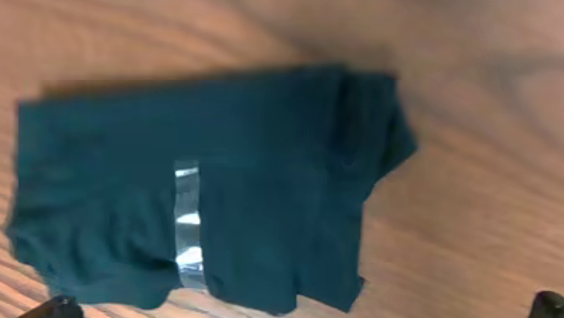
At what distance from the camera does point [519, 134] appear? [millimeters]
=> 280 mm
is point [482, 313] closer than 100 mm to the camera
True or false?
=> false
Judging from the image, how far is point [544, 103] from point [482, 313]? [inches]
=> 5.3 in
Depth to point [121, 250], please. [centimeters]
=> 24.7 cm
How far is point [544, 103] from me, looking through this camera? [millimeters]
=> 282 mm
